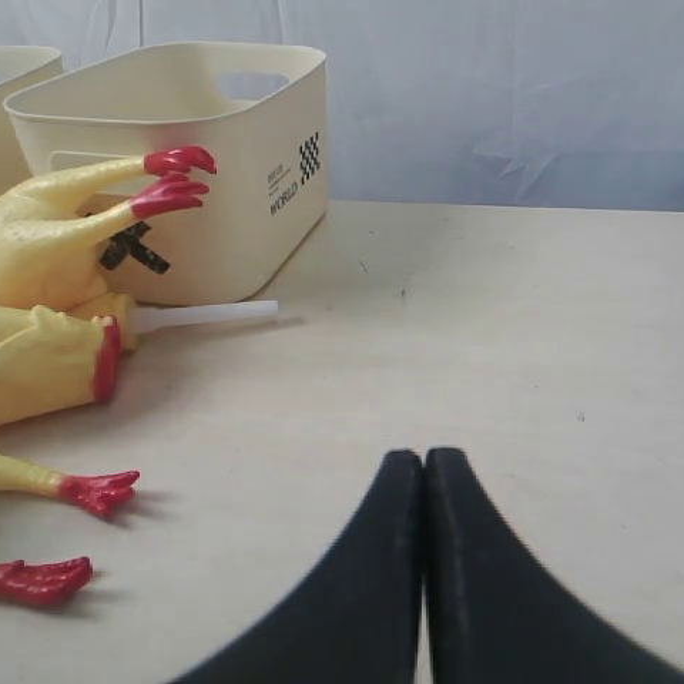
The chicken at 34,250 lies ahead of the gripper tips, along the gripper axis, by 300 mm.
The horizontal offset in the image from the tool tip to the chicken at 34,250 is 222 mm left.
